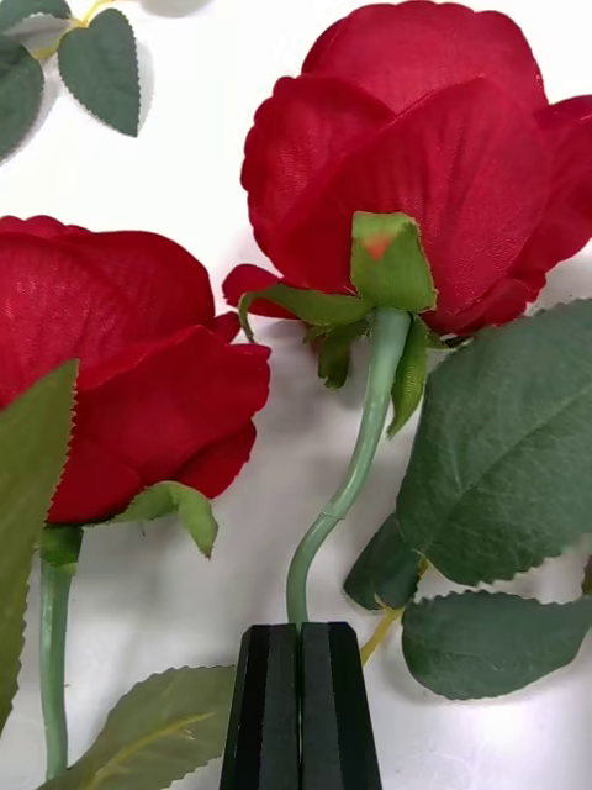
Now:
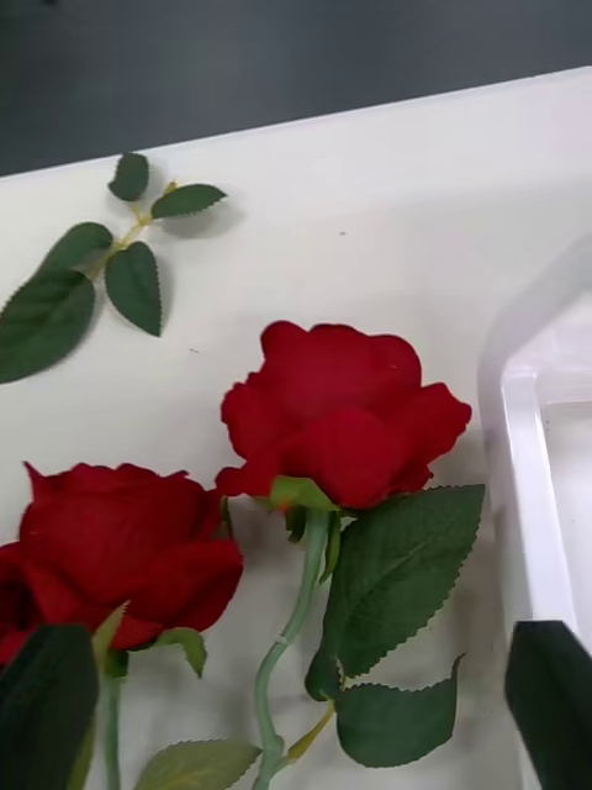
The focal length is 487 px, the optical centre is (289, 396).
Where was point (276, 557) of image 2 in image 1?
[307, 419]
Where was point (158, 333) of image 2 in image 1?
[135, 133]
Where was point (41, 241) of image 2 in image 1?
out of view
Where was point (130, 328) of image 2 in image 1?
[94, 127]
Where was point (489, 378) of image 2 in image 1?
out of view
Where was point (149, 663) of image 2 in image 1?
[114, 569]
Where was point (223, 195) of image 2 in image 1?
out of view
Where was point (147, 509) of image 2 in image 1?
[117, 279]
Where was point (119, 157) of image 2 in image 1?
out of view
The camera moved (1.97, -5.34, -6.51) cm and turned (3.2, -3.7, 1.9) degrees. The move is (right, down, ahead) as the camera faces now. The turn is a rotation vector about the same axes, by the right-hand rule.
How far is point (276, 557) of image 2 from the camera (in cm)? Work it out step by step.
In image 1: (307, 419)
Lens distortion: small
Without the rotation = (307, 419) rotated by (-3.2, 3.7, -1.9) degrees = (340, 445)
Shift in y = 445 - 557 = -112 px
Pixels from centre = 445 - 396 = 49 px
Depth = (focal length · move down - pixels from centre · move ahead) / shift = (487 · (-5.34) - 49 · (-6.51)) / (-112) = (-2600.58 - (-318.99)) / (-112) = -2281.59 / (-112) = 20.4 cm
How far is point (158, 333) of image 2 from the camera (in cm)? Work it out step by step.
In image 1: (135, 133)
Lens distortion: small
Without the rotation = (135, 133) rotated by (-3.2, 3.7, -1.9) degrees = (165, 176)
Shift in y = 176 - 333 = -157 px
Pixels from centre = 176 - 396 = -220 px
Depth = (focal length · move down - pixels from centre · move ahead) / shift = (487 · (-5.34) - (-220) · (-6.51)) / (-157) = (-2600.58 - 1432.2) / (-157) = -4032.78 / (-157) = 25.7 cm
